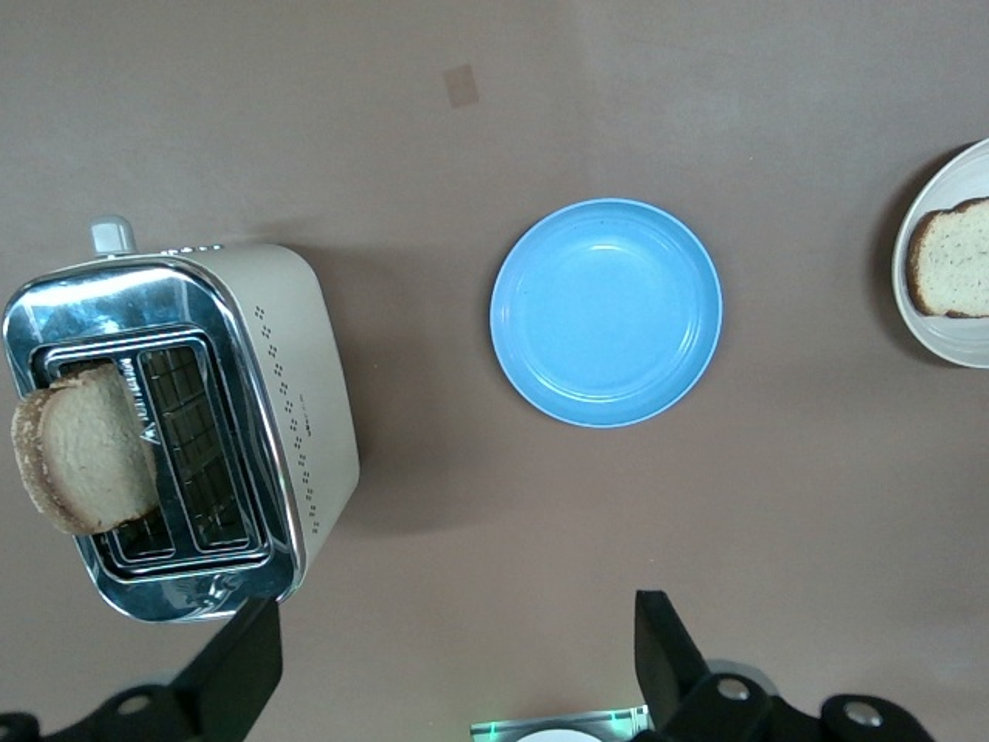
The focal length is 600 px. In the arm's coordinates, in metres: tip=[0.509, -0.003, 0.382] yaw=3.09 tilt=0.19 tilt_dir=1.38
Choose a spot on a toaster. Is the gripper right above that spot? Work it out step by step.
Toaster: at (214, 331)
Where the gripper would land: (498, 330)
Gap right in the picture ≈ -0.168 m
Gap up in the picture ≈ 0.035 m
Picture right, in the arm's axes = (cos(yaw), sin(yaw)) = (cos(3.09), sin(3.09)) = (-0.999, 0.052)
Picture up, in the arm's axes = (-sin(yaw), cos(yaw)) = (-0.052, -0.999)
Move = gap right × picture right + gap up × picture up = -0.168 × (-0.999, 0.052) + 0.035 × (-0.052, -0.999) = (0.166, -0.044) m
New position = tip + move = (0.509, -0.003) + (0.166, -0.044) = (0.675, -0.047) m
Distance to move = √(0.166² + (-0.044)²) = 0.172 m
Lined up (within 0.02 m)? 0.172 ≥ 0.02, so no
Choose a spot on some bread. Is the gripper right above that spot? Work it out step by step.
Bread: at (84, 455)
Where the gripper would land: (498, 330)
Gap right in the picture ≈ -0.248 m
Gap up in the picture ≈ -0.035 m
Picture right, in the arm's axes = (cos(yaw), sin(yaw)) = (cos(3.09), sin(3.09)) = (-0.999, 0.052)
Picture up, in the arm's axes = (-sin(yaw), cos(yaw)) = (-0.052, -0.999)
Move = gap right × picture right + gap up × picture up = -0.248 × (-0.999, 0.052) + (-0.035) × (-0.052, -0.999) = (0.250, 0.022) m
New position = tip + move = (0.509, -0.003) + (0.250, 0.022) = (0.759, 0.019) m
Distance to move = √(0.250² + 0.022²) = 0.251 m
Lined up (within 0.02 m)? 0.251 ≥ 0.02, so no
